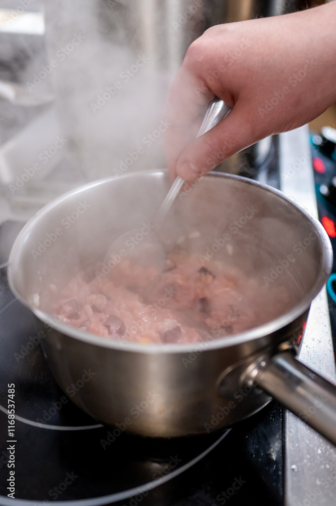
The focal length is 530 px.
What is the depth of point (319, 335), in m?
0.452
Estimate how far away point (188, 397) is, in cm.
34.0
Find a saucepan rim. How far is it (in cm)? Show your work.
Location: (190, 346)
Endpoints: (8, 275), (324, 283)
Size in the image = sqrt((324 - 8)^2 + (283 - 275)^2) = 316 px
Physical size: about 19.5 cm
Depth = focal length * physical size / size in the image = 530 * 19.5 / 316 = 32.7 cm
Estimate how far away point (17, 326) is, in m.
0.459
